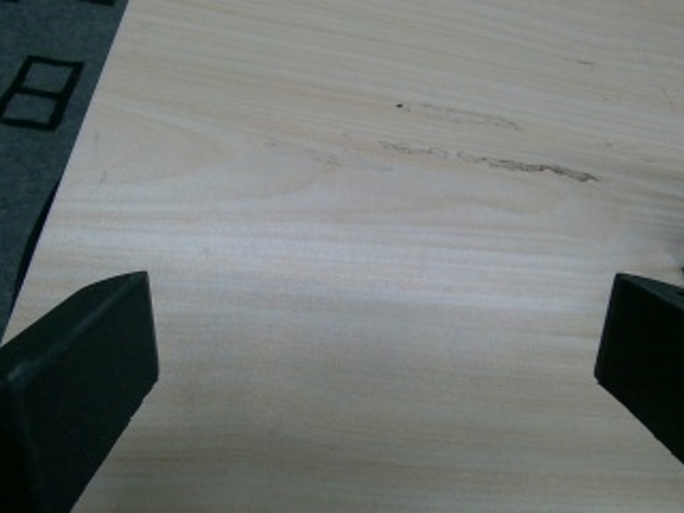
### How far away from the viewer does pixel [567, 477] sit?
~5.5 inches

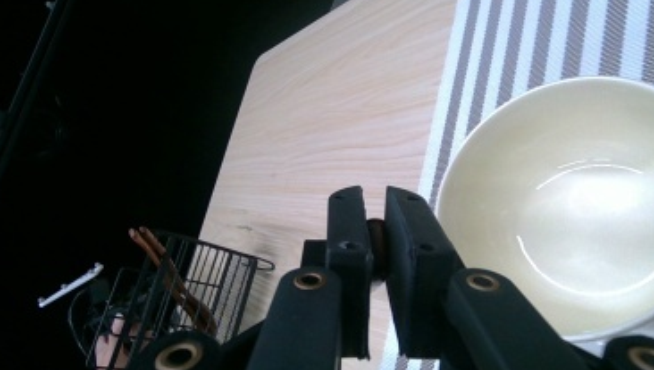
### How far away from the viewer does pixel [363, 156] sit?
~16.0 inches

